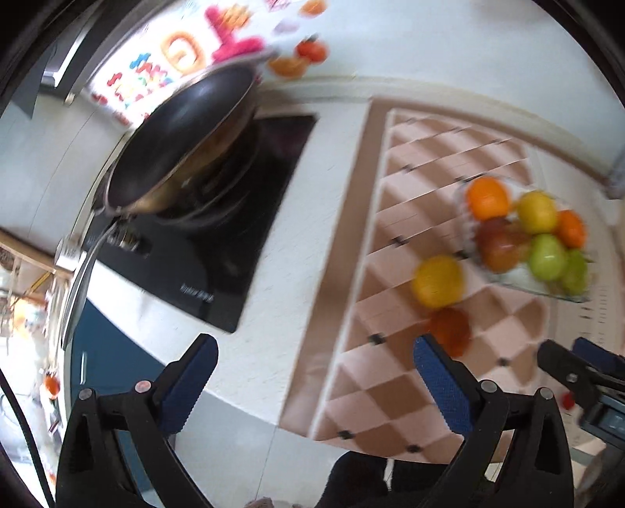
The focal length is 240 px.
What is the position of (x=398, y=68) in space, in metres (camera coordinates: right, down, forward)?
(0.150, -0.353, 0.302)

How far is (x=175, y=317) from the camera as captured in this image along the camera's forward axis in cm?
32.9

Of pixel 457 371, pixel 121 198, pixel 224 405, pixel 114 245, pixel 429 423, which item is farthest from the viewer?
pixel 224 405

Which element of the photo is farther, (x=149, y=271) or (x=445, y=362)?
(x=149, y=271)

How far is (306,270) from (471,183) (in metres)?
0.238

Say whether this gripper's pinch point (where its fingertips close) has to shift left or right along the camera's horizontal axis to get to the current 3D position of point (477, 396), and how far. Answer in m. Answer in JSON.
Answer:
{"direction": "right", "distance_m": 0.056}

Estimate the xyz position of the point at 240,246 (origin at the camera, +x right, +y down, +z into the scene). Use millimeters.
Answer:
(-107, -27, 333)

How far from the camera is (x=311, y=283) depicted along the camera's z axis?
29.5 cm

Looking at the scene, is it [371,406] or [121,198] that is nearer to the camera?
[371,406]

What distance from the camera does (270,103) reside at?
447 millimetres

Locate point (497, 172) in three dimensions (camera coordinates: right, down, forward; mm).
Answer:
(290, -146, 278)

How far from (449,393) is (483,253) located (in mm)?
202

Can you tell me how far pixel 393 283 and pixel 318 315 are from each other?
97 millimetres

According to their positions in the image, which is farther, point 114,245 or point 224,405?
point 224,405

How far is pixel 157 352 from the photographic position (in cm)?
31.9

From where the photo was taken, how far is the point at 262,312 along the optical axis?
298mm

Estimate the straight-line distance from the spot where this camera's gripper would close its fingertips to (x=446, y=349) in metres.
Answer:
0.145

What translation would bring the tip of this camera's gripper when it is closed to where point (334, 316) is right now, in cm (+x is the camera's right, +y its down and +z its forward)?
(2.3, 2.5, 14.5)

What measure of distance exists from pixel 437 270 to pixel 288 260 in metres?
0.184

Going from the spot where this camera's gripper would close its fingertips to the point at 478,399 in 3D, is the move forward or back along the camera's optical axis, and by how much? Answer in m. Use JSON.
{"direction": "back", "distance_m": 0.073}

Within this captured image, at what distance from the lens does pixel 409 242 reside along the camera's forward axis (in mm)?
281

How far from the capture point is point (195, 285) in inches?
13.06

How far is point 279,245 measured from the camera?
32.2 cm

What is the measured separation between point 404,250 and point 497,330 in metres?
0.159

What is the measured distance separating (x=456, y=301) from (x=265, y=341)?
22.6cm

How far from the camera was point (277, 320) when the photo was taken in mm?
290

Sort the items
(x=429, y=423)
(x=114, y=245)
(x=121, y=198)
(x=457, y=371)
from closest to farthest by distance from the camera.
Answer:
(x=457, y=371) → (x=429, y=423) → (x=121, y=198) → (x=114, y=245)
